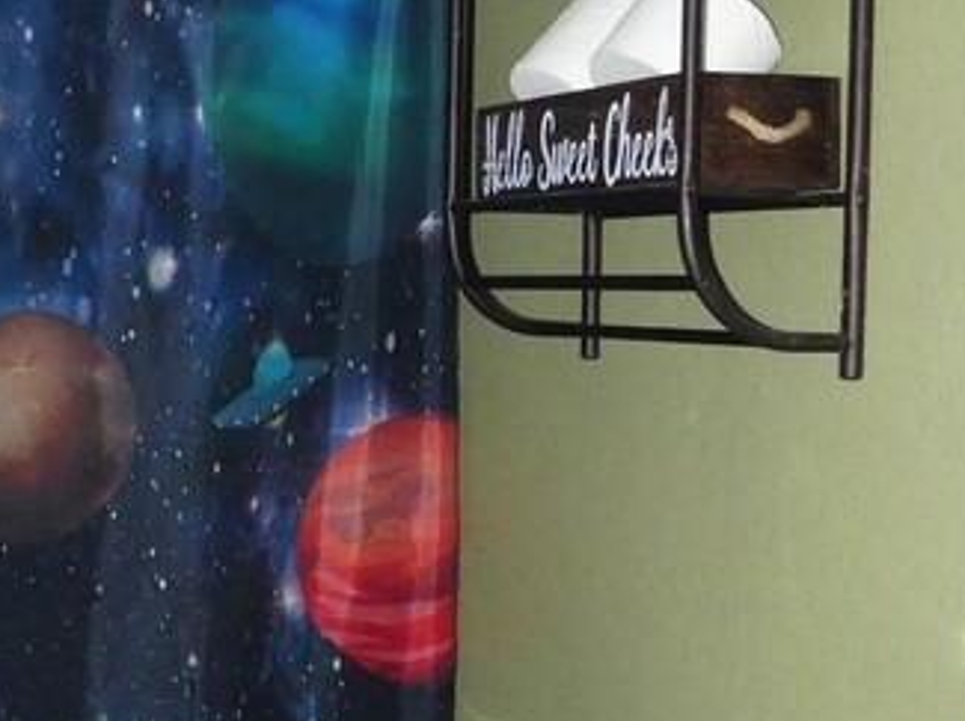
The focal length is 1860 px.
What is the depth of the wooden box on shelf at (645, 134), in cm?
143.8
